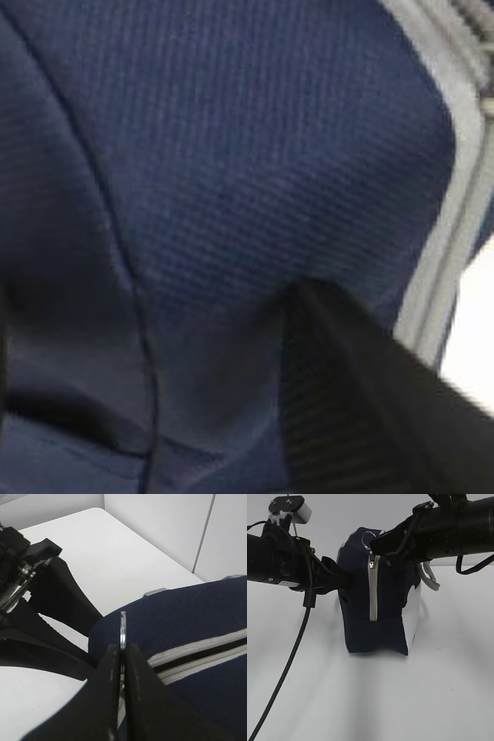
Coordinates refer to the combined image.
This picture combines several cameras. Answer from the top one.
| the spot at pixel (454, 130) vs the spot at pixel (103, 132) closest | The spot at pixel (103, 132) |
| the spot at pixel (363, 187) to the spot at pixel (482, 454) dist | 4.1cm |
| the spot at pixel (282, 282) z-depth | 11.5cm |
| the spot at pixel (428, 127) camera distance | 11.7cm |
| the spot at pixel (96, 320) ↔ the spot at pixel (282, 282) distance | 2.4cm |
| depth at the spot at pixel (363, 187) | 11.4cm |
| the spot at pixel (96, 320) camera depth | 11.1cm |
| depth of the spot at pixel (482, 454) | 8.2cm |
